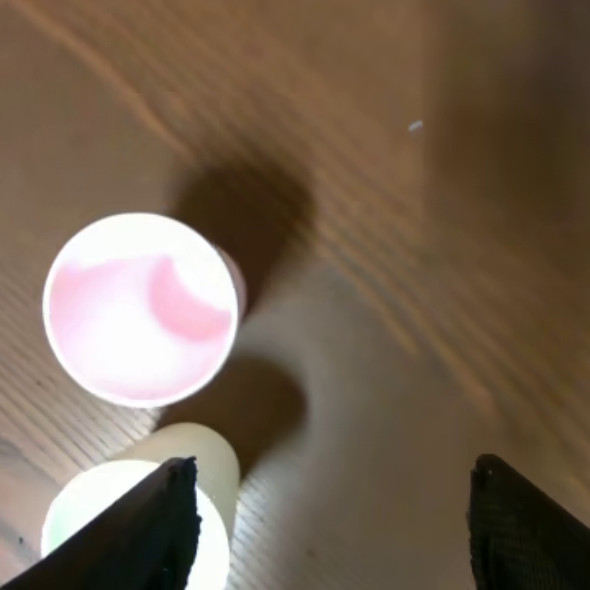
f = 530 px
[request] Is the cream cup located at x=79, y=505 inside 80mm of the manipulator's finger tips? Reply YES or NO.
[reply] NO
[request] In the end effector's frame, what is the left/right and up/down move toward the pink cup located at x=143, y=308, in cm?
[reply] left by 9.8cm and down by 6.3cm
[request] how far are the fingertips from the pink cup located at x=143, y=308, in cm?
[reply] 22.1cm
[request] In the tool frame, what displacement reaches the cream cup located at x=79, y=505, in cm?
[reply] left by 10.2cm, down by 10.7cm and forward by 9.1cm
